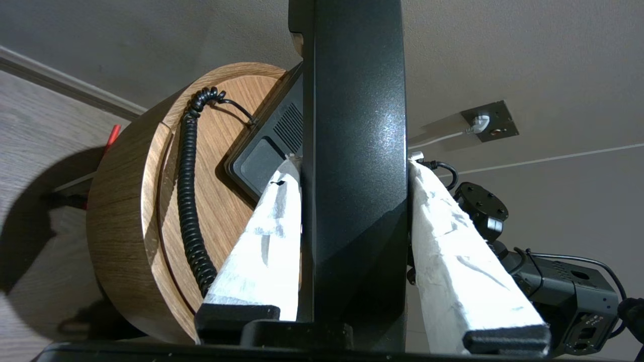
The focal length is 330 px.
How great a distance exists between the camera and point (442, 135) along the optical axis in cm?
88.3

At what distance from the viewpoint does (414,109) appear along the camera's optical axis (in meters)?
0.761

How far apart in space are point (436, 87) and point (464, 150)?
1.058 ft

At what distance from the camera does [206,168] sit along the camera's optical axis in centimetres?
37.3

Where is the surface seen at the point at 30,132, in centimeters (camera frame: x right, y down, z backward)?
(-66.6, -11.6, -73.6)

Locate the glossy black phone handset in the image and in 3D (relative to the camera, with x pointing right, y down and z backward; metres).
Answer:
[352,116], at (0.008, -0.020, -0.099)

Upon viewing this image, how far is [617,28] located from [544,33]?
107mm

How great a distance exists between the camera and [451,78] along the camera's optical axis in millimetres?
647

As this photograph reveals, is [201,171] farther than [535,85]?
No

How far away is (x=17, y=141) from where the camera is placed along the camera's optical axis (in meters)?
0.718

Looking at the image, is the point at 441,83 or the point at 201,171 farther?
the point at 441,83

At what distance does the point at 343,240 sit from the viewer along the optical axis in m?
0.094

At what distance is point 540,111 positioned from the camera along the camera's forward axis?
2.476 feet

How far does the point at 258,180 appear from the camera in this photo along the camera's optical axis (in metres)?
0.397

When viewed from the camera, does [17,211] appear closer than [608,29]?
No

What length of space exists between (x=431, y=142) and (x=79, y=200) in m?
0.912

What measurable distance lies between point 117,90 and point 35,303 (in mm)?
503

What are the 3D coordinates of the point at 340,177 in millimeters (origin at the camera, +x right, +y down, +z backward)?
(5, -2, -96)
